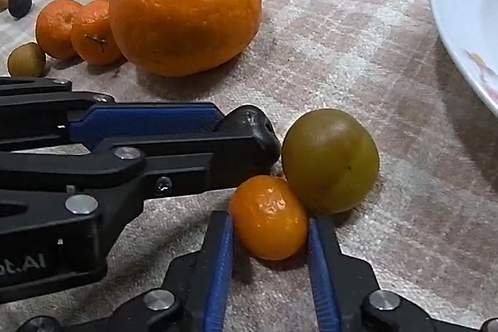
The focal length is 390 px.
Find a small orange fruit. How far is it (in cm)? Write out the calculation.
Location: (268, 218)
Edges: (244, 182), (292, 256)
Span in pixels = √((292 − 244)² + (256 − 182)²) = 88 px
Physical span ≈ 2.8 cm
Distance from the camera = focal length × physical span ÷ span in pixels = 390 × 2.8 ÷ 88 = 12.4 cm
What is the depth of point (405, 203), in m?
0.128
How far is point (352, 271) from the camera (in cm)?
9.1
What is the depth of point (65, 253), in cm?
6.9
